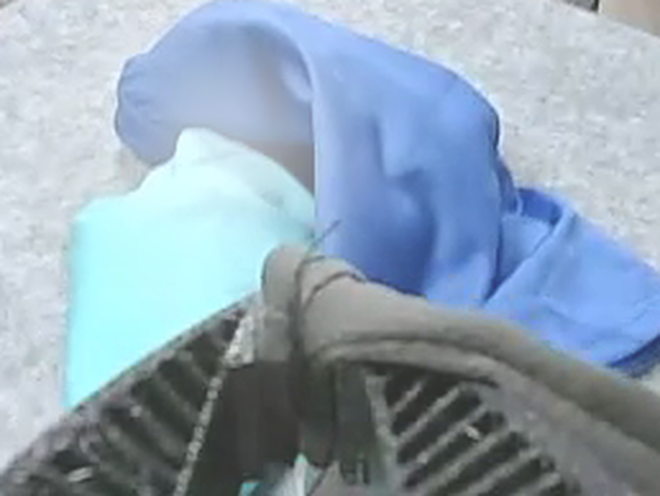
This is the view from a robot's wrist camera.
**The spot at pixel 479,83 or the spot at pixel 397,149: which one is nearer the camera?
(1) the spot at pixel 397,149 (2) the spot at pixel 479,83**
(1) the spot at pixel 397,149

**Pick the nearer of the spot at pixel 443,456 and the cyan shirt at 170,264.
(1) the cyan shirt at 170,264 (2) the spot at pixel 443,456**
(2) the spot at pixel 443,456

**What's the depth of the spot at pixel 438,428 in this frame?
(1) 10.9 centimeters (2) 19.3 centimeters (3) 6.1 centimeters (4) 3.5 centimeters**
(1) 10.9 centimeters

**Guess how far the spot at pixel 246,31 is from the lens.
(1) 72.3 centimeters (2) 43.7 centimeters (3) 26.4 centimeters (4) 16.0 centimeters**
(2) 43.7 centimeters

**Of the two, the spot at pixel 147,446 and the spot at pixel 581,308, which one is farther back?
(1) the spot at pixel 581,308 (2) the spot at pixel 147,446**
(1) the spot at pixel 581,308

